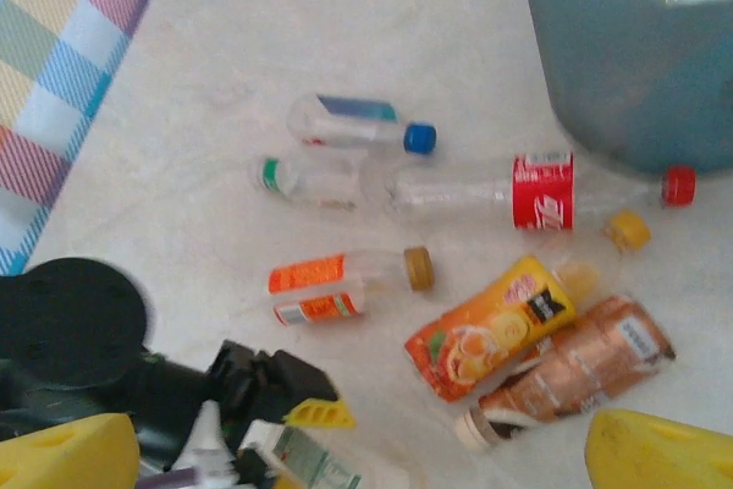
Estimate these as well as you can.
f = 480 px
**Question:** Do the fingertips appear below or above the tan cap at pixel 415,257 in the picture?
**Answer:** below

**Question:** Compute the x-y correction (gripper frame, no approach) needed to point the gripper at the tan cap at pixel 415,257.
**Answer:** 5.3 cm to the right / 11.7 cm down

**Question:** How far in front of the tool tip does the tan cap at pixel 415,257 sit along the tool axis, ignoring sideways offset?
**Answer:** 31.4 cm

